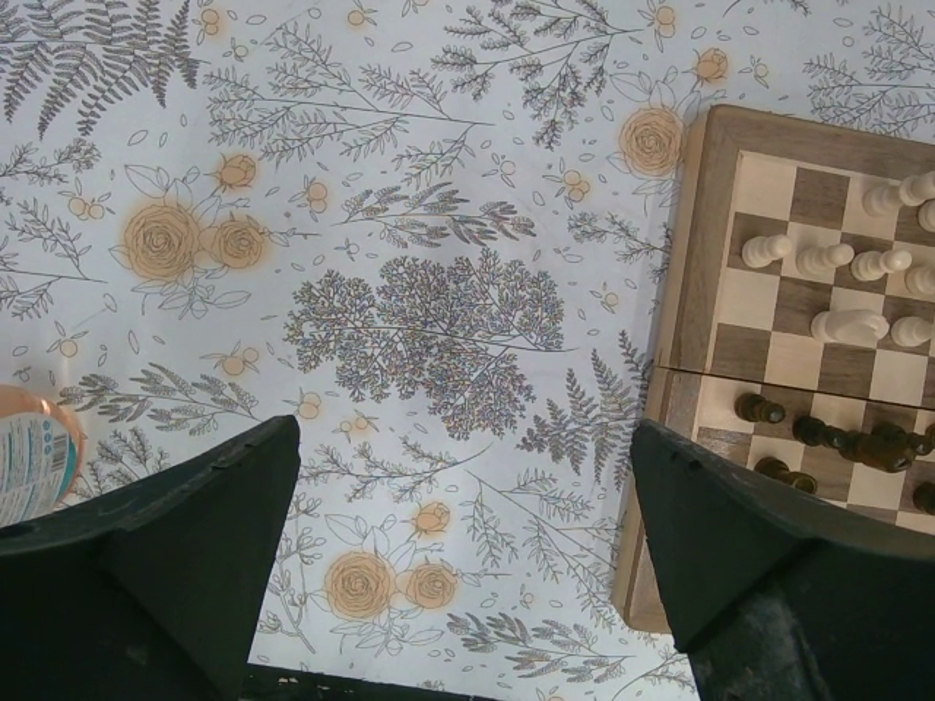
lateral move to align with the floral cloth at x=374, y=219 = Left 5.2 centimeters.
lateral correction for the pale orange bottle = Left.
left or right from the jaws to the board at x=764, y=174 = Right.
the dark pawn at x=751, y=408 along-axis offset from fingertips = 9.1 centimeters.
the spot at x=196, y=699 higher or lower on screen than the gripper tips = Lower.
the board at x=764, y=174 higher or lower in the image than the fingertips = Higher.
